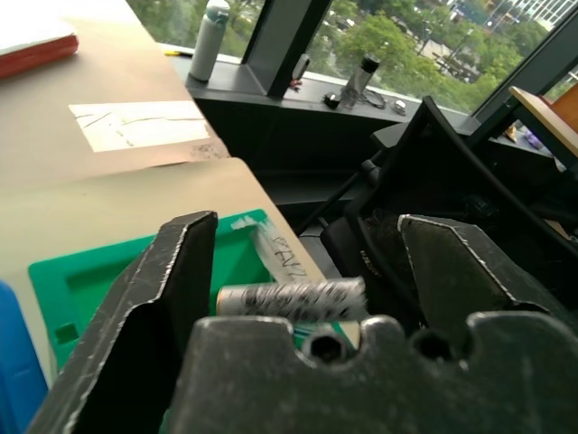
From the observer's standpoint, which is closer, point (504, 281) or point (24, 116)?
point (504, 281)

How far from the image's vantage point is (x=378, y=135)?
91.7 cm

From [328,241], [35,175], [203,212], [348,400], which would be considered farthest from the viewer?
[328,241]

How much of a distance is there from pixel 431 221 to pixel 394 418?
0.190 ft

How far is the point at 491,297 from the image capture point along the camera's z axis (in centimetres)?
6.3

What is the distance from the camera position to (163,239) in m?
0.074

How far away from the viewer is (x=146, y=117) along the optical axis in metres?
0.343

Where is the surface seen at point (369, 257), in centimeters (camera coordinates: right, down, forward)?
(20.6, 9.9, 86.2)

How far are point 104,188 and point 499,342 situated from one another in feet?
0.964

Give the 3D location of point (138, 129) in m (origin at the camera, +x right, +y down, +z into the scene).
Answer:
(-0.137, -0.081, 0.334)

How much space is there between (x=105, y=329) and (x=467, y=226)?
7.5 centimetres

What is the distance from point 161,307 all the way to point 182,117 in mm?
337

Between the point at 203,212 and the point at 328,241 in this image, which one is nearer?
the point at 203,212

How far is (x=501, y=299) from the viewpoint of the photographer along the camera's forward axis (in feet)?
0.201

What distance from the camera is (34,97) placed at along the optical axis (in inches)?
12.62

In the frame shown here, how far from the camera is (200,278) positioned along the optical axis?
8.2cm

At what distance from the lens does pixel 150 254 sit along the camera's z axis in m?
0.069

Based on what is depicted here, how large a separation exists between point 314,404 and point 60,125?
13.86 inches

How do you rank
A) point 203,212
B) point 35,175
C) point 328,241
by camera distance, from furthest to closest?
1. point 328,241
2. point 35,175
3. point 203,212

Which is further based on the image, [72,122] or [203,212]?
[72,122]

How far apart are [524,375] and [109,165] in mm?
321

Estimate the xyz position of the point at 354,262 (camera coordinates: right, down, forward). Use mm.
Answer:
(178, 118, 909)

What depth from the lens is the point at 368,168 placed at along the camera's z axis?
0.948 meters
